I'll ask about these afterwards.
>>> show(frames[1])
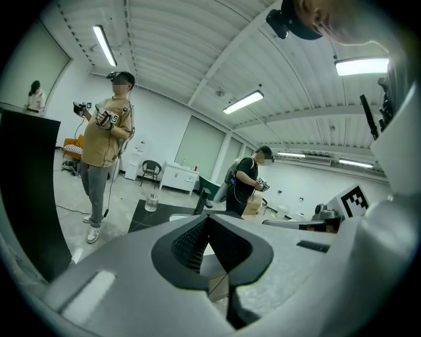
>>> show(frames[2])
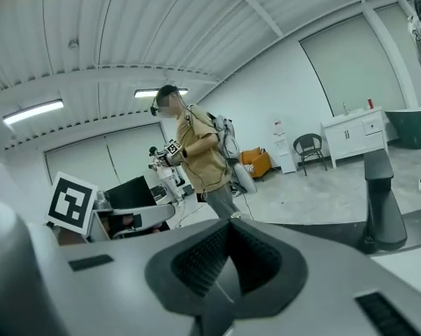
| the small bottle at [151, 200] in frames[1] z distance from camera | 0.46 m |
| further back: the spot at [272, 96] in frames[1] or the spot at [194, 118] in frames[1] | the spot at [194, 118] in frames[1] |
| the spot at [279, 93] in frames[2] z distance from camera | 2.29 m |
